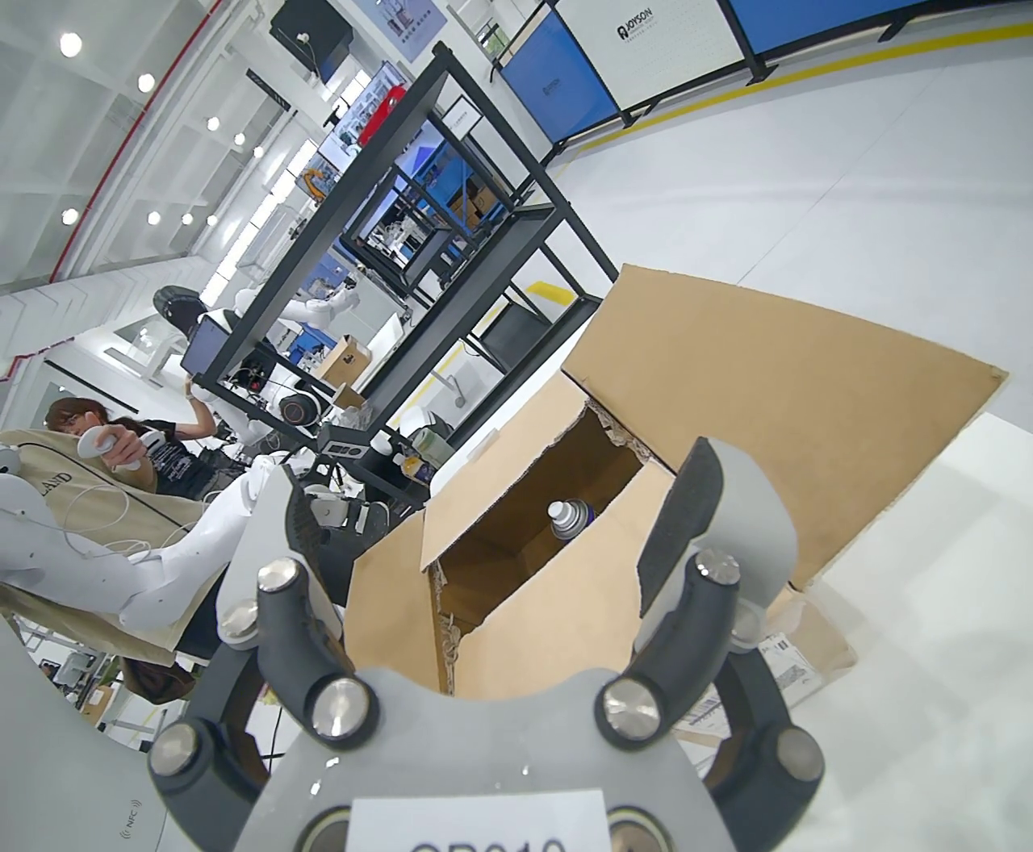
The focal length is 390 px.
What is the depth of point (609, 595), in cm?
23.1
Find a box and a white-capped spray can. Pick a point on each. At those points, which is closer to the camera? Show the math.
Box: pixel (775, 389), depth ≈ 20.7 cm
White-capped spray can: pixel (566, 516), depth ≈ 33.7 cm
Compare the depths: 20.7 < 33.7
Answer: box
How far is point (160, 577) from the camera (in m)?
0.569
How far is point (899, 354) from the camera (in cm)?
16.2
